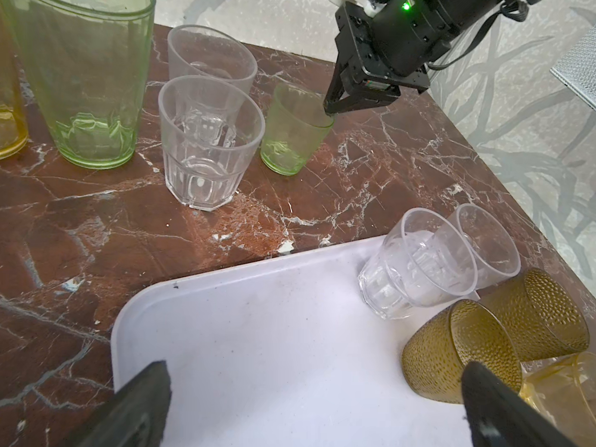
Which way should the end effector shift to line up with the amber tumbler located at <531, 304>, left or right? right
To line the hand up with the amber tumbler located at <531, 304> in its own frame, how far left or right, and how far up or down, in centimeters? 20 right and 10 down
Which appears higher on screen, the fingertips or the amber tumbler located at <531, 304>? the amber tumbler located at <531, 304>
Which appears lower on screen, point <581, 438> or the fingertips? point <581, 438>
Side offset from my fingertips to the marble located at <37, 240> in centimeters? 21 left
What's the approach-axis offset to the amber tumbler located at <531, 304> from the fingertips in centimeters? 14
